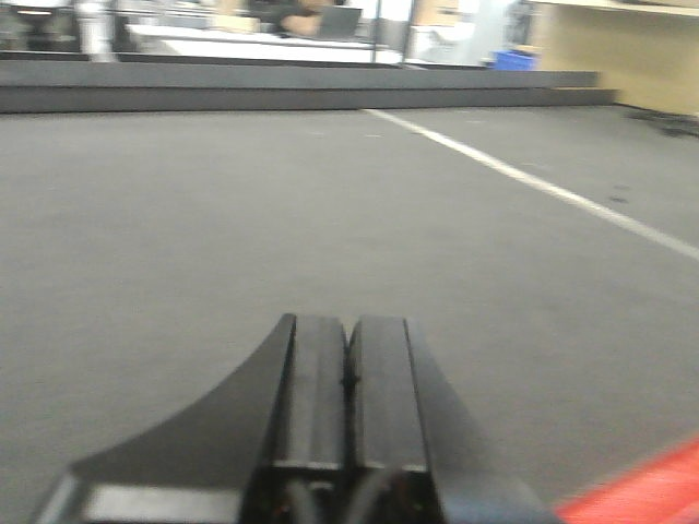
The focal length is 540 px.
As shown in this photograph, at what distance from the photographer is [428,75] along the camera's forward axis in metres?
1.358

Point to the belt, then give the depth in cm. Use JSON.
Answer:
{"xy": [218, 218], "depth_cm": 53.0}

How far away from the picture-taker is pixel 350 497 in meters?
0.075

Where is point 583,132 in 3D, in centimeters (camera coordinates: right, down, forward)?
(54.2, -22.9, 121.0)

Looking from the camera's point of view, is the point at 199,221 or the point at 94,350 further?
the point at 199,221

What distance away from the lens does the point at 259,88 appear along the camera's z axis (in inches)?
45.93

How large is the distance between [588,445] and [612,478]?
34 millimetres

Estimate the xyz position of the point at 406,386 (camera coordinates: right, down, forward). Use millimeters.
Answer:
(12, 27, 94)

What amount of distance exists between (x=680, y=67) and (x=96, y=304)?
65.68 inches

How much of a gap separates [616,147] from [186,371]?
1029 mm

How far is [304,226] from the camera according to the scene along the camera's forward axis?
1.750ft

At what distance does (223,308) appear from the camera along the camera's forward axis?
1.269 feet

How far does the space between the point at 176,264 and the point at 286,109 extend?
0.778 metres

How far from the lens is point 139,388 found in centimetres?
30.7

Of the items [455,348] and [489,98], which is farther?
[489,98]

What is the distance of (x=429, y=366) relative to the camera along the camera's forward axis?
10.3 centimetres

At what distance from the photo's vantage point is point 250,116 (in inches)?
42.88

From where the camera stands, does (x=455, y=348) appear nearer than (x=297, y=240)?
Yes
